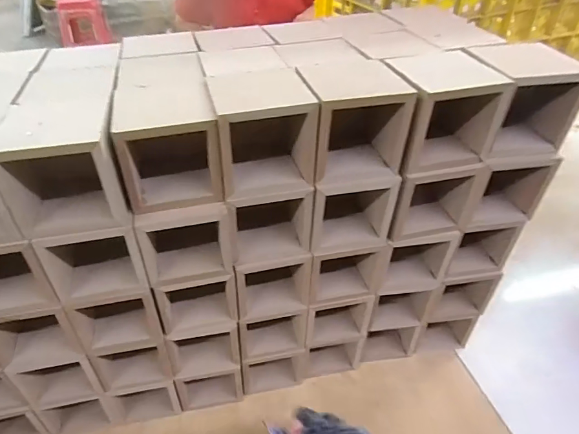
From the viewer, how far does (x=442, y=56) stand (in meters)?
0.315

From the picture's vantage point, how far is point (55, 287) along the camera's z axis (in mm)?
265

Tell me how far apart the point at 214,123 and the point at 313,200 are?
92 millimetres

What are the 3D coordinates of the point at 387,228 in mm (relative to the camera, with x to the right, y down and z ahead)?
(74, 9, 320)

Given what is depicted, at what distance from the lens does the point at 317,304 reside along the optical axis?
0.358 meters

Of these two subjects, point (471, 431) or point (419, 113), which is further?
point (471, 431)

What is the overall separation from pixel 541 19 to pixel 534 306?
428 mm

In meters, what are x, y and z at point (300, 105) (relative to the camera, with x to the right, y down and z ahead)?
(0.006, -0.067, 0.246)

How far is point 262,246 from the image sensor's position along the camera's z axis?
0.321 m

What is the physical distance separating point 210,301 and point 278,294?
0.062 metres

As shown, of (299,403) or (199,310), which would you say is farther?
(299,403)

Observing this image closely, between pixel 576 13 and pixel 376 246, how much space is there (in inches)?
23.57

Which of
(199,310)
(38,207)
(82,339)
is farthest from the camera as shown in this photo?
(199,310)

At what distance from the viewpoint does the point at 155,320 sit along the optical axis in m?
0.310

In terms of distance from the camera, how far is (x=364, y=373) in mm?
443

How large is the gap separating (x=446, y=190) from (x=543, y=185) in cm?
6.9

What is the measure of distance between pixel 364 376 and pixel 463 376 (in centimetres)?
10.0

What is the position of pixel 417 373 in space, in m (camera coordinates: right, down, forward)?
(0.133, 0.166, 0.447)

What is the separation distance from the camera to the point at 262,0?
1166mm

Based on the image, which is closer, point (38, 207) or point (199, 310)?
point (38, 207)

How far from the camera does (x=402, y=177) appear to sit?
296 millimetres

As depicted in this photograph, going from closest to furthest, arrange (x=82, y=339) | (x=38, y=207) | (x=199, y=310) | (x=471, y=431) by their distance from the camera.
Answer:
(x=38, y=207) < (x=82, y=339) < (x=199, y=310) < (x=471, y=431)

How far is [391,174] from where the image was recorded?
29.5 cm
